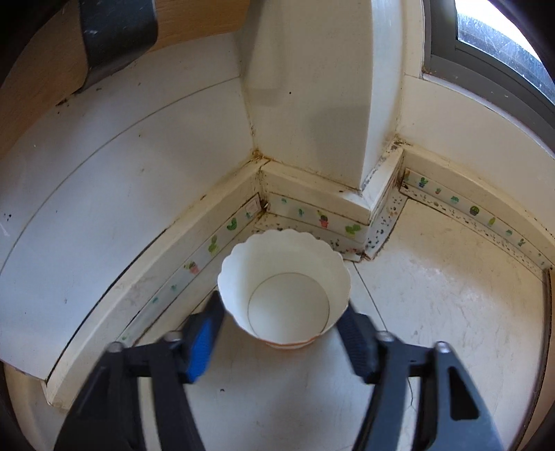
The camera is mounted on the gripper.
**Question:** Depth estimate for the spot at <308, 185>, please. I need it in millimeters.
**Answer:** around 134 mm

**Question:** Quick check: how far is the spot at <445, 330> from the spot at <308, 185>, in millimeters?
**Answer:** around 134 mm

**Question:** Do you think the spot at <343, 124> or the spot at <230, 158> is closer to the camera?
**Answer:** the spot at <343, 124>

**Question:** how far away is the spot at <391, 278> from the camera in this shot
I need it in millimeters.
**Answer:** around 125 mm

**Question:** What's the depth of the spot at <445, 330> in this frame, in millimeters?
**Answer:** around 95 mm

